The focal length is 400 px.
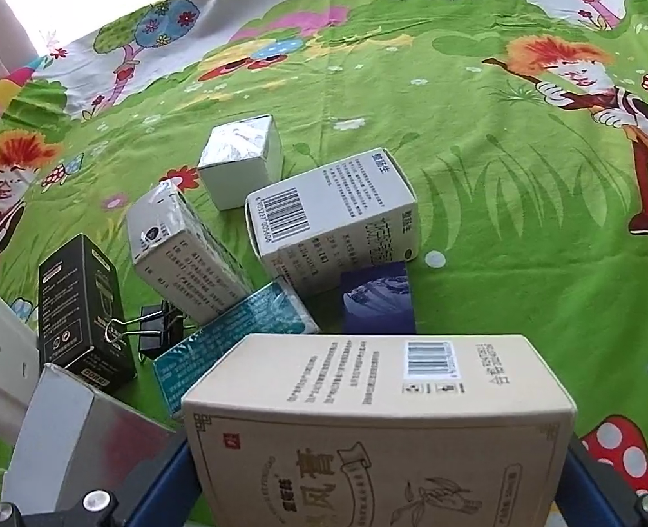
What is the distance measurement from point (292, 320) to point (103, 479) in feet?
0.312

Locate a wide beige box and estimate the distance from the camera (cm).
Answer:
(378, 438), 7.8 cm

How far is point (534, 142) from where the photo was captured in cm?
22.0

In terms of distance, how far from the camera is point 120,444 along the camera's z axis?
0.118m

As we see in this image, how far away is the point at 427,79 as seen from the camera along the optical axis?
0.283 m

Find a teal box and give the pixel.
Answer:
(227,331)

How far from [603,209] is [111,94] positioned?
0.535 meters

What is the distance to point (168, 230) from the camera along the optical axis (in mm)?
128

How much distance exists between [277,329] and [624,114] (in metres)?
0.293

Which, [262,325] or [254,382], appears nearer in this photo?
[254,382]

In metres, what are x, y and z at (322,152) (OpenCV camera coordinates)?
(-0.002, -0.071, 0.247)

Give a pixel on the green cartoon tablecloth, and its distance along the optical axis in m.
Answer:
[565, 225], 0.180 m

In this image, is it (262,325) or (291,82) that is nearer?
(262,325)

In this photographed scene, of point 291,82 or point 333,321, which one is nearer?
point 333,321

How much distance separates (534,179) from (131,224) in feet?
0.676

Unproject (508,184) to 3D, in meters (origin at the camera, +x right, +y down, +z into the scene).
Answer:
(0.102, -0.047, 0.203)

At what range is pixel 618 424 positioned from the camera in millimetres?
120

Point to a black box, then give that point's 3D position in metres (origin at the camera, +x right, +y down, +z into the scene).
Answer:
(83, 304), at (-0.121, 0.017, 0.171)

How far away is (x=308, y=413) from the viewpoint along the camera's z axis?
0.265 ft

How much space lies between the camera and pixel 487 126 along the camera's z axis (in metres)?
0.236

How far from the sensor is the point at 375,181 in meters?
0.167
